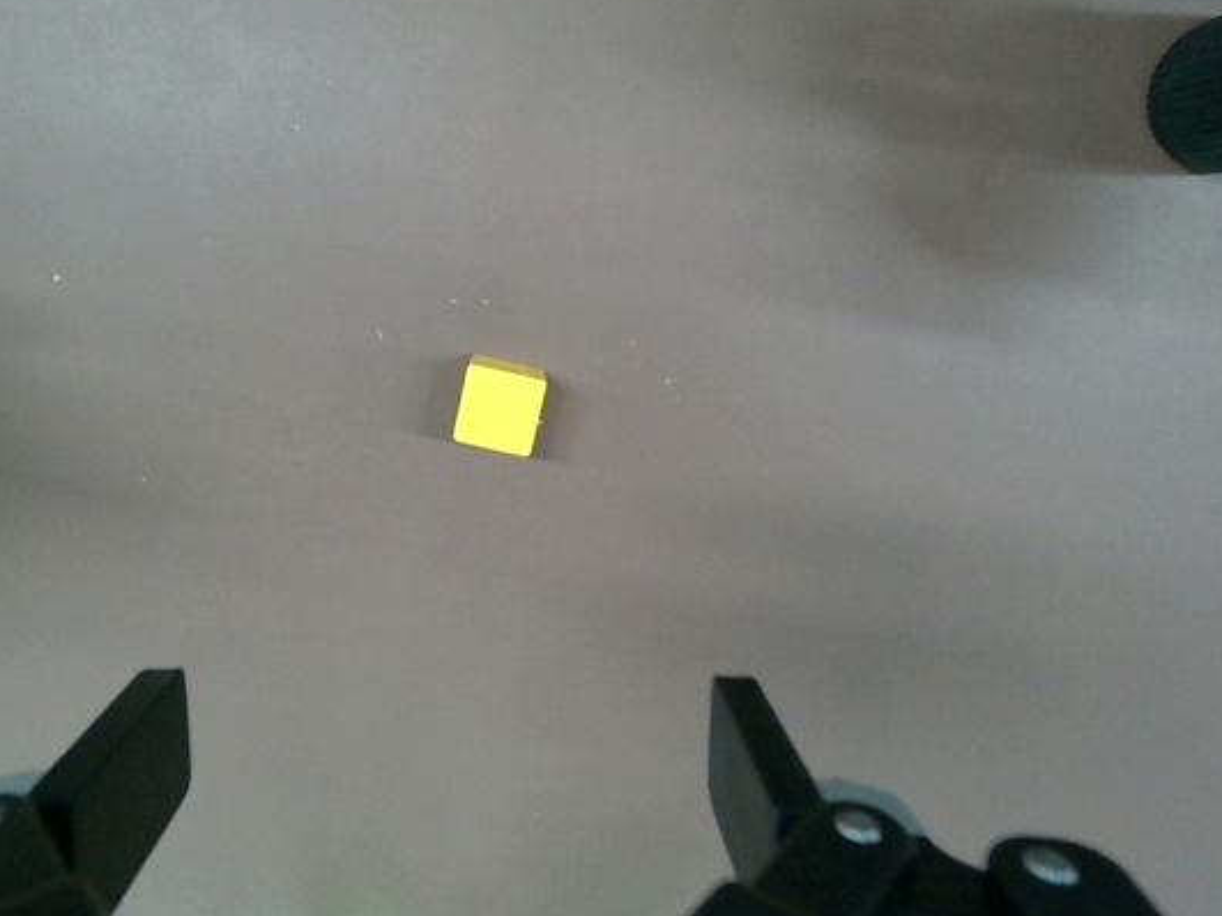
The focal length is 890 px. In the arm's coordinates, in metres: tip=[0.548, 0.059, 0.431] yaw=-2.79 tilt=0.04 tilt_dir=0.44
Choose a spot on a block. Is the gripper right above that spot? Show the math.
Block: at (500, 406)
Where the gripper would land: (517, 393)
Offset right in the image ≈ -0.010 m
Offset up in the image ≈ -0.008 m
Image right, in the arm's axes = (cos(yaw), sin(yaw)) = (cos(-2.79), sin(-2.79)) = (-0.939, -0.344)
Image up, in the arm's axes = (-sin(yaw), cos(yaw)) = (0.344, -0.939)
Move = offset right × image right + offset up × image up = -0.010 × (-0.939, -0.344) + (-0.008) × (0.344, -0.939) = (0.007, 0.011) m
Goal = tip + move = (0.548, 0.059) + (0.007, 0.011) = (0.555, 0.070) m
Length of the move = √(0.007² + 0.011²) = 0.013 m
Lined up (within 0.02 m)? 0.013 < 0.02, so yes
